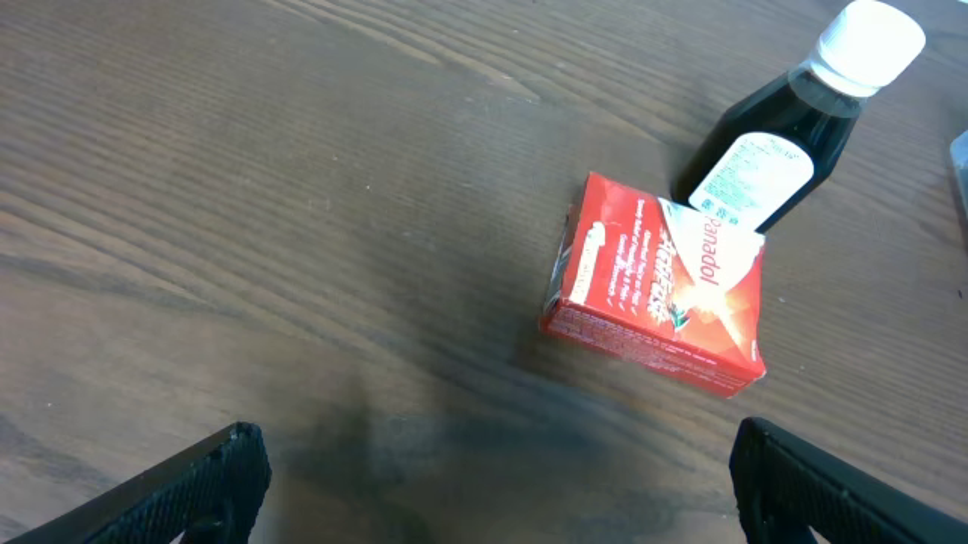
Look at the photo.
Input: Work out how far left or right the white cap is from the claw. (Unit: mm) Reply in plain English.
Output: Just about 137 mm to the right.
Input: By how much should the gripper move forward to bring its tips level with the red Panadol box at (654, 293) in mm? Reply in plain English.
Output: Still 101 mm.
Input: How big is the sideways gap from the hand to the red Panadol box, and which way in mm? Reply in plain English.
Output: 67 mm to the right, roughly.
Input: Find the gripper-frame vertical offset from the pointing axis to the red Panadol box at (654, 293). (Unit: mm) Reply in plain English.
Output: It's 21 mm down.
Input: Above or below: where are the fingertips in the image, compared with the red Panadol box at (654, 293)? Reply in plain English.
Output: The fingertips appear below the red Panadol box at (654, 293) in the image.
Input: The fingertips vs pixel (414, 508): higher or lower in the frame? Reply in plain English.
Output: In the frame, the fingertips appear higher than pixel (414, 508).
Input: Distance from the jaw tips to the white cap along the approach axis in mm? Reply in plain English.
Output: Close to 121 mm.
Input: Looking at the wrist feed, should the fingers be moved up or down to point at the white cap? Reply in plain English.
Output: The gripper should go up.
